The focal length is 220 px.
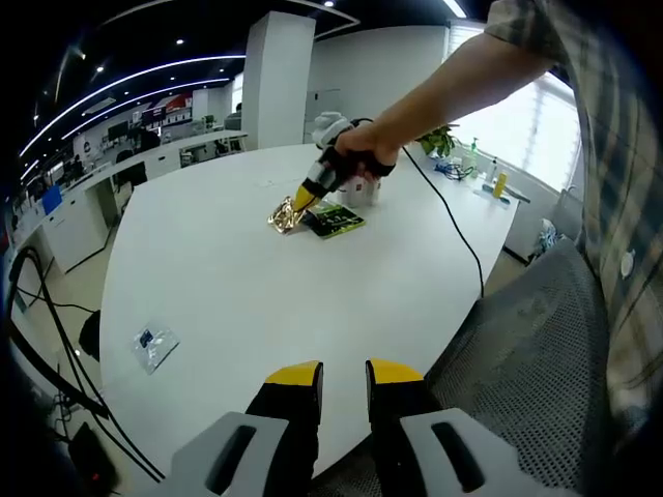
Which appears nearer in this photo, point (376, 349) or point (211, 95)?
point (376, 349)

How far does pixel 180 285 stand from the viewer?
9.74 inches

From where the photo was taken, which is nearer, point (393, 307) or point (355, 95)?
point (393, 307)

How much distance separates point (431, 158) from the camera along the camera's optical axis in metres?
0.986

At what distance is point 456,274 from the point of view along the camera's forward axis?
0.329 meters

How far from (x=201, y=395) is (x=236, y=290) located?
14.3 cm

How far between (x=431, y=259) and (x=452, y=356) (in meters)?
0.183

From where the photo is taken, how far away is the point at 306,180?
0.349 m

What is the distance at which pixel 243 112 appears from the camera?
2174mm

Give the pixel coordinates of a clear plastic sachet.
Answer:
(153,345)

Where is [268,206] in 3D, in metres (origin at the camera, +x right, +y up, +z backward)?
(-0.159, 0.120, -0.451)

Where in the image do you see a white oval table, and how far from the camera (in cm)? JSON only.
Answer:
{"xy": [259, 300], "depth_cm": 25.2}

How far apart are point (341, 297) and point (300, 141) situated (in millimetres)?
2908

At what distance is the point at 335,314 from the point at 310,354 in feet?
0.198

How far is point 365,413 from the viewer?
0.527 ft

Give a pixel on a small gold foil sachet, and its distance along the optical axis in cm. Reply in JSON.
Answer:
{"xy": [282, 215], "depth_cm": 38.6}

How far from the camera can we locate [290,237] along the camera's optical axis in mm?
366

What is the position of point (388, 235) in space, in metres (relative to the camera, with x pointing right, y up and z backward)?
(0.089, 0.048, -0.403)

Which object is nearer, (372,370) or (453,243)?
(372,370)

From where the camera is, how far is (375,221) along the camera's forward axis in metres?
0.443
